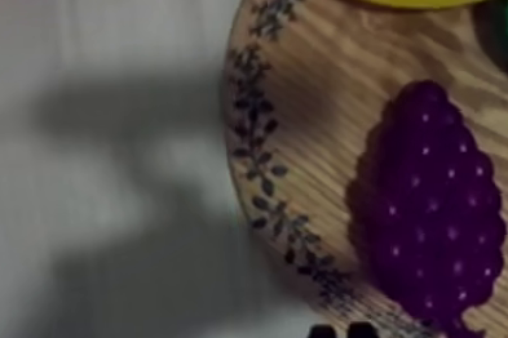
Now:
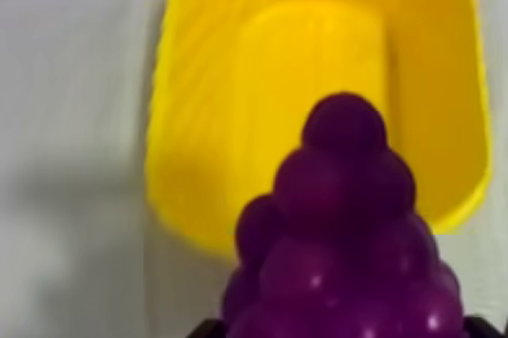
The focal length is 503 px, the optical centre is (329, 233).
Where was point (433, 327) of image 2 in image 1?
on the gripper
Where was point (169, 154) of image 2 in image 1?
out of view
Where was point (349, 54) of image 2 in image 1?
out of view
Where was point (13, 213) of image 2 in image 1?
out of view
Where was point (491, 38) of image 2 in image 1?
out of view
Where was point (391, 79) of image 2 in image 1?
out of view
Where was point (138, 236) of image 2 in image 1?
out of view
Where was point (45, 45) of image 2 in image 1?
out of view
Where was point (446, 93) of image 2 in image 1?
out of view
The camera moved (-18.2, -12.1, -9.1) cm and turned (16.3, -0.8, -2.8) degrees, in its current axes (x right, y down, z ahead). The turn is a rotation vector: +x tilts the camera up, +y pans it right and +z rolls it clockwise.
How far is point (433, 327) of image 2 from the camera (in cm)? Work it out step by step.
Same point in image 1: it moves with the camera, so can't triangulate
Estimated depth ≈ 10.4 cm
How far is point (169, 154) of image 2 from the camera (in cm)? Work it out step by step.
Same point in image 1: out of view, so can't triangulate
Estimated depth ≈ 28.2 cm
